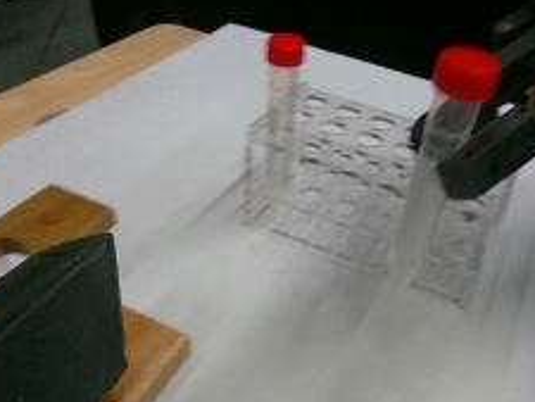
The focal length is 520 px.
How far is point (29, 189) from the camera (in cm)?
35.4
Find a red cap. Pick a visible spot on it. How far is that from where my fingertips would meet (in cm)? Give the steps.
Where the fingertips would meet: at (368, 265), depth ≈ 11.2 cm
Red cap: at (469, 65), depth ≈ 17.2 cm
Ahead = object depth - fingertip depth = 17.2 - 11.2 = 6.0 cm
Right of the fingertips ≈ 4.0 cm
Down from the fingertips ≈ -6.3 cm
Distance = sqrt(ahead^2 + right^2 + down^2) = sqrt(6.0^2 + 4.0^2 + (-6.3)^2) = 9.6 cm
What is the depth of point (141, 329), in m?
0.261
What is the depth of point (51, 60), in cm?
177.0
